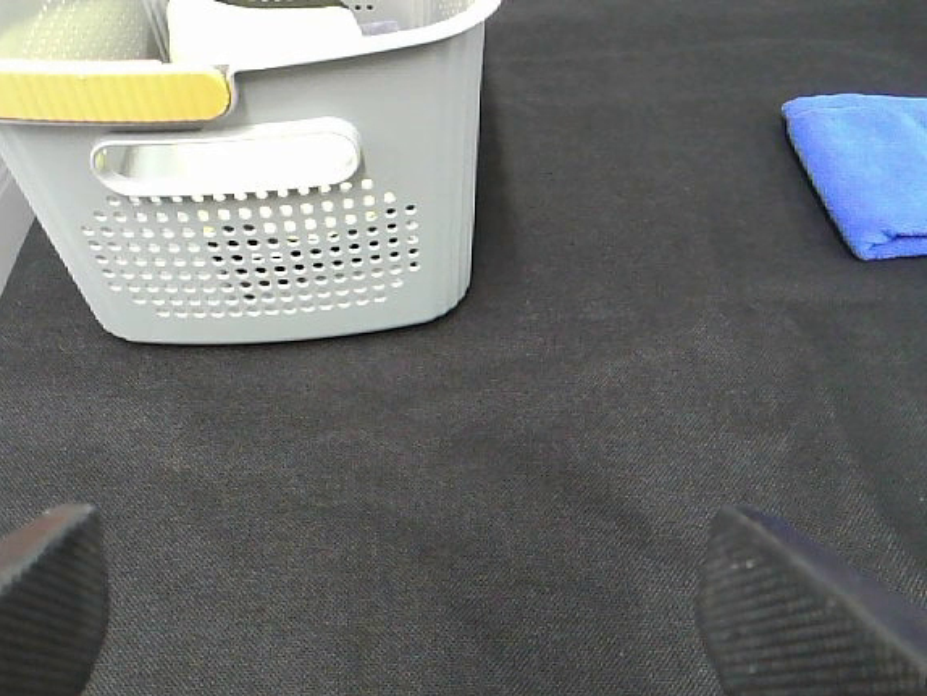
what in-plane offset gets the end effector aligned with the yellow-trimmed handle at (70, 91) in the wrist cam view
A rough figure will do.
Left 5 inches, up 2 inches.
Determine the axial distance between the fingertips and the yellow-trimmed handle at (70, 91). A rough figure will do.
10 inches.
